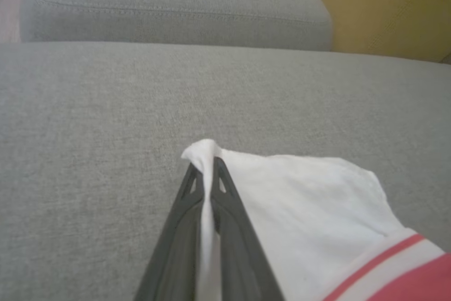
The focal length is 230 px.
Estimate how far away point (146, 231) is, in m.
0.105
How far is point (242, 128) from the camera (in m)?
0.154
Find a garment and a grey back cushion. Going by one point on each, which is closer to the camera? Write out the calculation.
Garment: at (342, 250), depth ≈ 10.6 cm
Grey back cushion: at (219, 6), depth ≈ 34.6 cm
Comparison: 10.6 < 34.6
Closer: garment
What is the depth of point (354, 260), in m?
0.103
